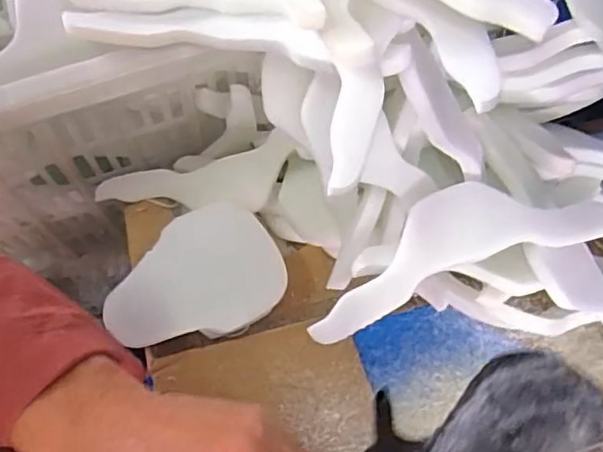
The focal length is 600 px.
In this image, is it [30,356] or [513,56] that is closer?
[30,356]

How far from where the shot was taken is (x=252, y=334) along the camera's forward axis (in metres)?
0.477

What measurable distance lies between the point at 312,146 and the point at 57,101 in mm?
190

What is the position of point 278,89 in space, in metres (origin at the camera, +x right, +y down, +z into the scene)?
(-0.017, -0.098, 0.431)

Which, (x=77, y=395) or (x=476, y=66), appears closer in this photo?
(x=77, y=395)

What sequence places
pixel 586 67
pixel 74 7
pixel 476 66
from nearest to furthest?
1. pixel 476 66
2. pixel 74 7
3. pixel 586 67

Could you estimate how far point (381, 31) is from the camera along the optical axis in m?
0.383

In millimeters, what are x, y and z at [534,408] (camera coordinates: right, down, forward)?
(107, 84, 286)

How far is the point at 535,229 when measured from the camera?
0.426 meters

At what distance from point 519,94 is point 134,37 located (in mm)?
290

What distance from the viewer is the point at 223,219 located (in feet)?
1.581

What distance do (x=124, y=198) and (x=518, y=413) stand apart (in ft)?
1.226

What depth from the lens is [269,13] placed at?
0.416 m

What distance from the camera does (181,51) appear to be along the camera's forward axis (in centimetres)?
42.9

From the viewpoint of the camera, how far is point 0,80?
16.60 inches

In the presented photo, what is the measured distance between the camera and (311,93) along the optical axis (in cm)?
43.3

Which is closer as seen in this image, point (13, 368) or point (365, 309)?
point (13, 368)

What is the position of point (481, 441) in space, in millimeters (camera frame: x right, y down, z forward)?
(84, 101, 289)

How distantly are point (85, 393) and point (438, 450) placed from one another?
0.170m

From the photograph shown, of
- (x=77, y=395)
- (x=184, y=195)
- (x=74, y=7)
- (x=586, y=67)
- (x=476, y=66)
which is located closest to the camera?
(x=77, y=395)

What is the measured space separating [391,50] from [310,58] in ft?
0.175

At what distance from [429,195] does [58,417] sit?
0.290 meters

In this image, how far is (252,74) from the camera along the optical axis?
527 mm
